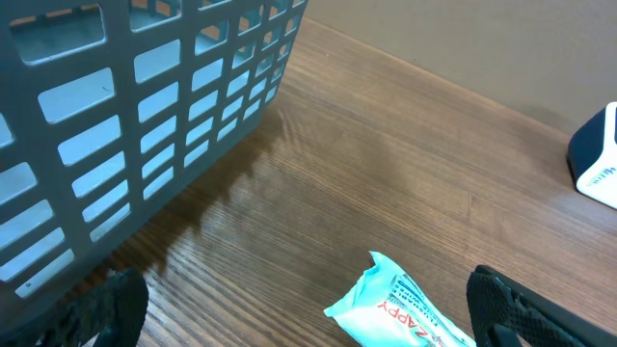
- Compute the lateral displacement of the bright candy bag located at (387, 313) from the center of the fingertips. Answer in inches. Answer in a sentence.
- Taken left-right from the claw, the bright candy bag is located 1.9 inches right.
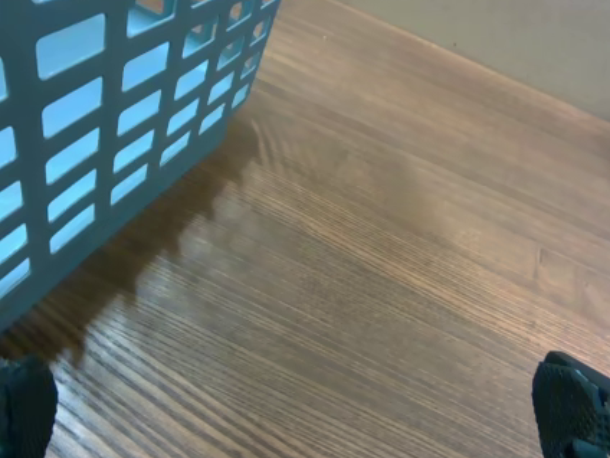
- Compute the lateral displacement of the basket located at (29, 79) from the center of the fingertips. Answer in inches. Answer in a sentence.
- Taken left-right from the claw, the basket is located 2.9 inches left.
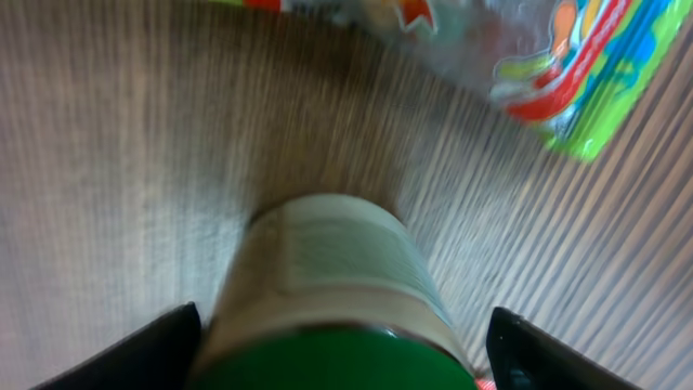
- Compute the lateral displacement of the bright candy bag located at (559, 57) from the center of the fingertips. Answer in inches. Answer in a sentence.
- Taken left-right from the claw, the bright candy bag is located 1.9 inches right.
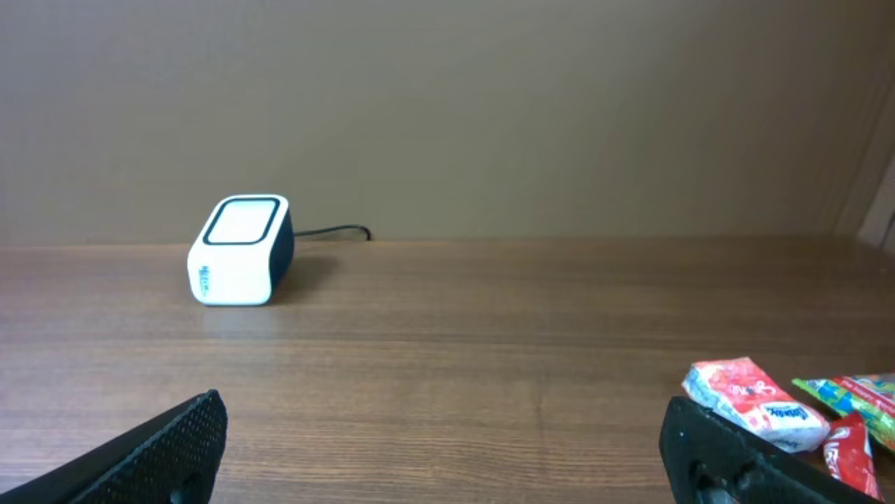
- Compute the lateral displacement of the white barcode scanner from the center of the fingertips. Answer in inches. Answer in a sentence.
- Taken left-right from the claw, the white barcode scanner is located 8.5 inches left.
